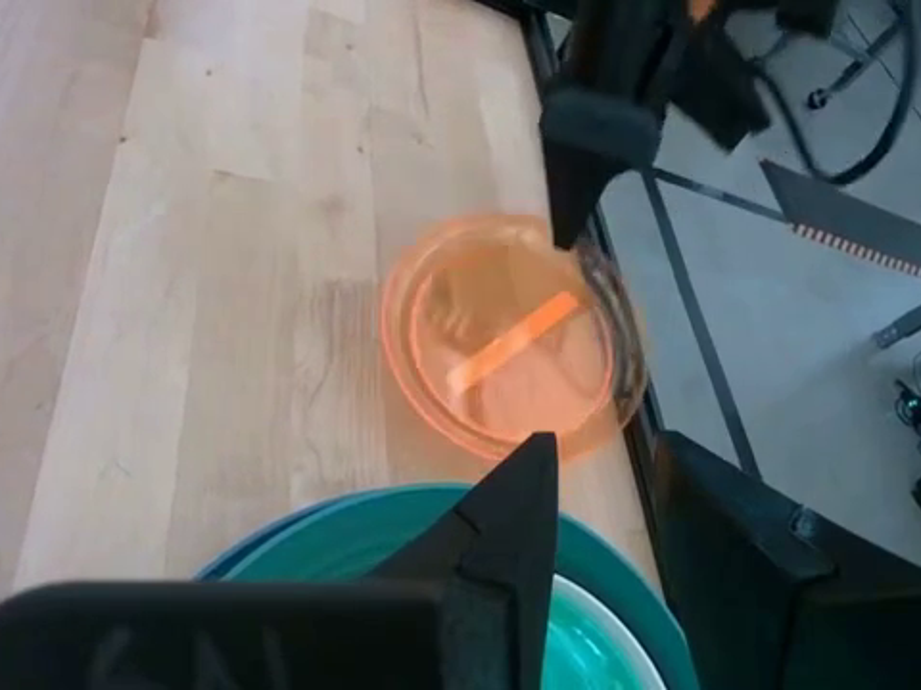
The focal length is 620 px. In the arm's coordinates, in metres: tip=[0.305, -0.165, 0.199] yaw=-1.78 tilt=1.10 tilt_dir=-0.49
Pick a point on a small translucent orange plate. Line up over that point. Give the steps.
Small translucent orange plate: pixel (511, 355)
Where the gripper would land: (322, 670)
Offset right in the image ≈ 0.076 m
Offset up in the image ≈ 0.188 m
Image right, in the arm's axes = (cos(yaw), sin(yaw)) = (cos(-1.78), sin(-1.78)) = (-0.208, -0.978)
Image up, in the arm's axes = (-sin(yaw), cos(yaw)) = (0.978, -0.208)
Move = offset right × image right + offset up × image up = 0.076 × (-0.208, -0.978) + 0.188 × (0.978, -0.208) = (0.168, -0.113) m
Target = tip + move = (0.305, -0.165) + (0.168, -0.113) = (0.473, -0.278) m
Distance to move = √(0.168² + (-0.113)²) = 0.202 m
Lined up before moving (within 0.02 m)? 0.202 ≥ 0.02, so no
